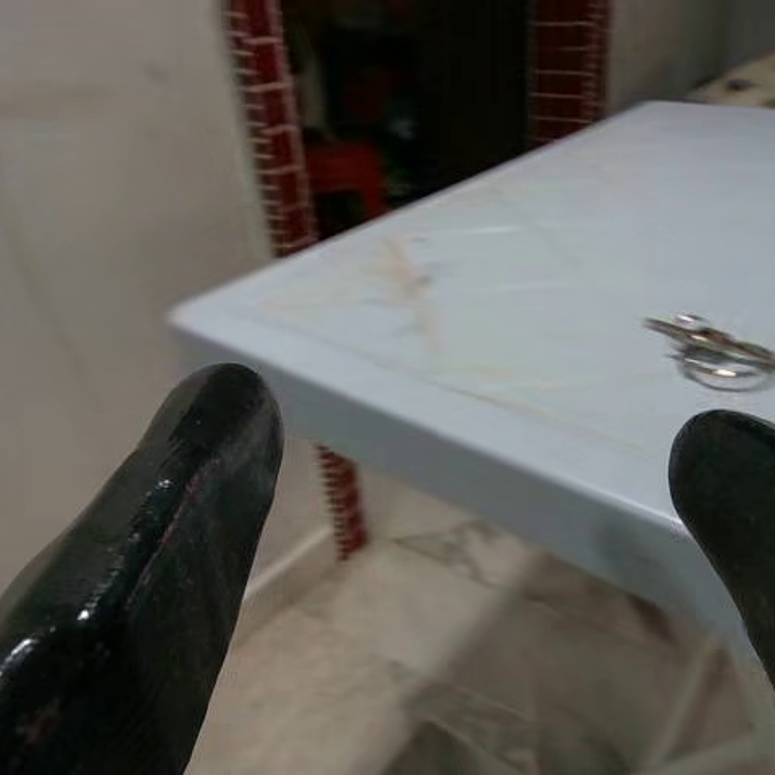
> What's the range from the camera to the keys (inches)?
12 inches
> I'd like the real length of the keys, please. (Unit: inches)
3 inches
